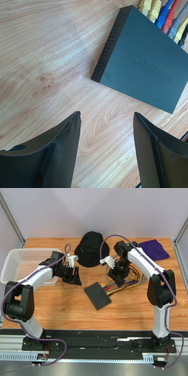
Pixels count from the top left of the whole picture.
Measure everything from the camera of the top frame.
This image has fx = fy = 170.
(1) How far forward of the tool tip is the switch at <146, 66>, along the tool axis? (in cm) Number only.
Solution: 9.8
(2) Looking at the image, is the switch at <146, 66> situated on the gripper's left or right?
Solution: right
